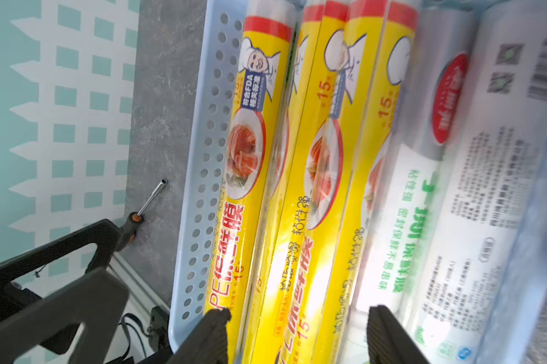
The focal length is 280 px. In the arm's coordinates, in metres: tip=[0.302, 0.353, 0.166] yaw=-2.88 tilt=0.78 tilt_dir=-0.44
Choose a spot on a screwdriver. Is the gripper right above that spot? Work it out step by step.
Screwdriver: pixel (148, 202)
Going straight down, the gripper lands at: (400, 254)
Error right in the image ~ -0.424 m
Error up in the image ~ 0.006 m
Image right, in the arm's axes = (cos(yaw), sin(yaw)) = (cos(-2.88), sin(-2.88)) = (-0.966, -0.259)
Image up, in the arm's axes = (-sin(yaw), cos(yaw)) = (0.259, -0.966)
Move = error right * image right + error up * image up = -0.424 * (-0.966, -0.259) + 0.006 * (0.259, -0.966) = (0.411, 0.104) m
Goal = tip + move = (0.302, 0.353) + (0.411, 0.104) = (0.713, 0.457) m
Length of the move = sqrt(0.411**2 + 0.104**2) = 0.424 m
Lined up (within 0.02 m)? 0.424 >= 0.02, so no
